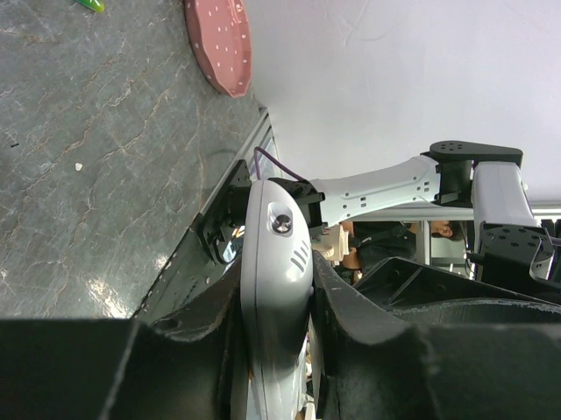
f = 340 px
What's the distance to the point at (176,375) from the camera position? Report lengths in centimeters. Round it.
Approximately 5 cm
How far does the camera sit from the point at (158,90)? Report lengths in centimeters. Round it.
Approximately 39 cm
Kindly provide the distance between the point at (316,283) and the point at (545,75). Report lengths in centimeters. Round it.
Approximately 75 cm
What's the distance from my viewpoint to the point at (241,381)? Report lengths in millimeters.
Approximately 98 mm
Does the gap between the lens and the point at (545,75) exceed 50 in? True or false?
False
